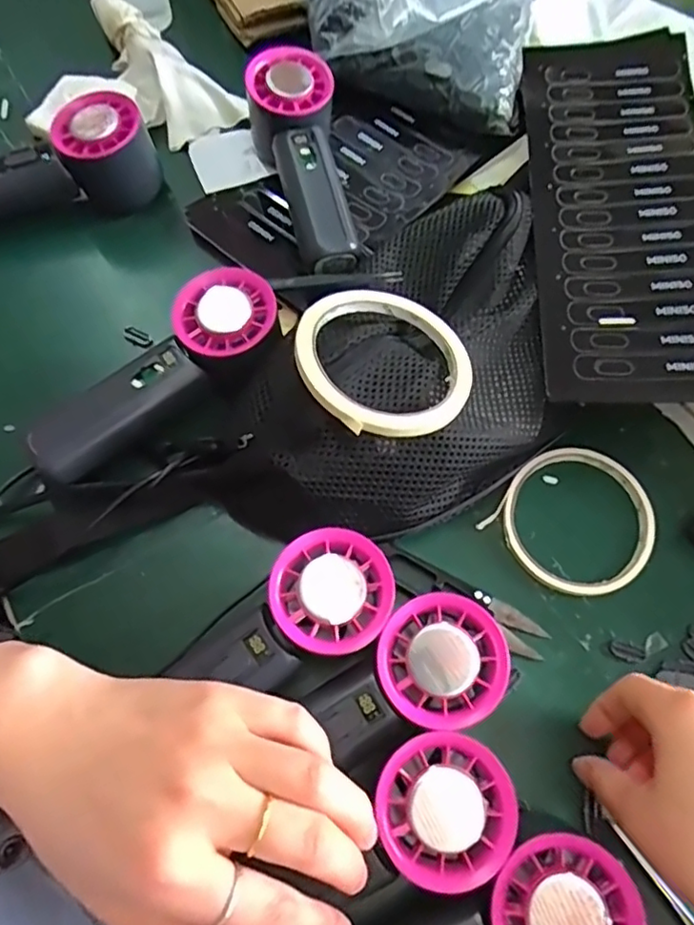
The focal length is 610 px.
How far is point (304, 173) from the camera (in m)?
0.39
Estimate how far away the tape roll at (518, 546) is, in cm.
35.4
